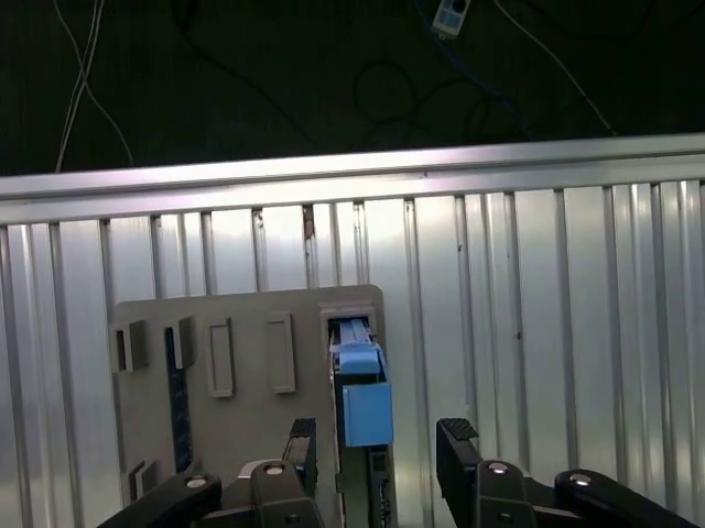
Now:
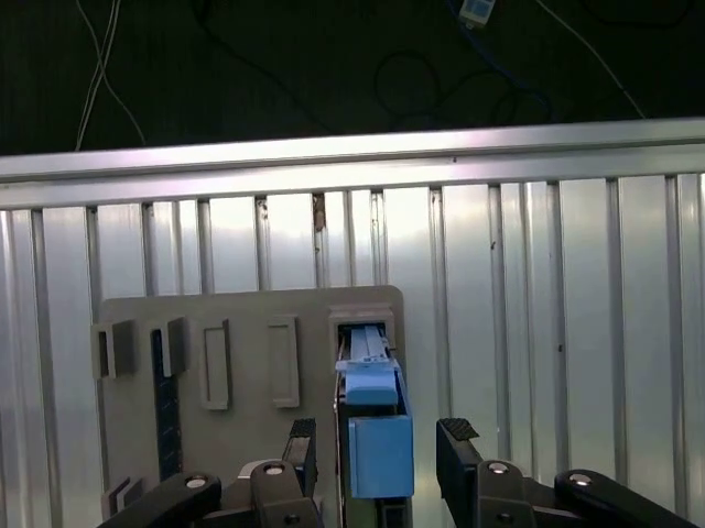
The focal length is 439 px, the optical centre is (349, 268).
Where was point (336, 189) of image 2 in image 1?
[323, 202]
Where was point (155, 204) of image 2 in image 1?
[163, 216]
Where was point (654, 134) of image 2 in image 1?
[593, 152]
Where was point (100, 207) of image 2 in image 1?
[113, 220]
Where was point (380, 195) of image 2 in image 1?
[361, 205]
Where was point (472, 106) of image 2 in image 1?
[446, 113]
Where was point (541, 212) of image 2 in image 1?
[500, 219]
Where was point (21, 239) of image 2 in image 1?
[40, 249]
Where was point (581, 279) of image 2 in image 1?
[534, 276]
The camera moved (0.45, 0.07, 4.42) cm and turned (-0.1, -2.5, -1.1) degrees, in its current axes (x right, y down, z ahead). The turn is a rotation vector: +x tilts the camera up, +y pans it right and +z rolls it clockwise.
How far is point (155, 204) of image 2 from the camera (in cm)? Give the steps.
In image 1: (163, 216)
Lens distortion: small
With the camera's turn undone = (163, 216) rotated by (0.1, 2.5, 1.1) degrees = (186, 213)
Parallax in x = 186 - 155 = 31 px
Pixels from centre = 186 - 349 = -163 px
Depth = (focal length · move right - pixels from centre · move ahead) / parallax = (439 · 0.45 - (-163) · 4.42) / 31 = (197.55 - (-720.46)) / 31 = 918.01 / 31 = 29.6 cm
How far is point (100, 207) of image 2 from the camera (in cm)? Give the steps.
In image 1: (113, 220)
Lens distortion: small
With the camera's turn undone = (113, 220) rotated by (0.1, 2.5, 1.1) degrees = (138, 216)
Parallax in x = 138 - 100 = 38 px
Pixels from centre = 138 - 349 = -211 px
Depth = (focal length · move right - pixels from centre · move ahead) / parallax = (439 · 0.45 - (-211) · 4.42) / 38 = (197.55 - (-932.62)) / 38 = 1130.17 / 38 = 29.7 cm
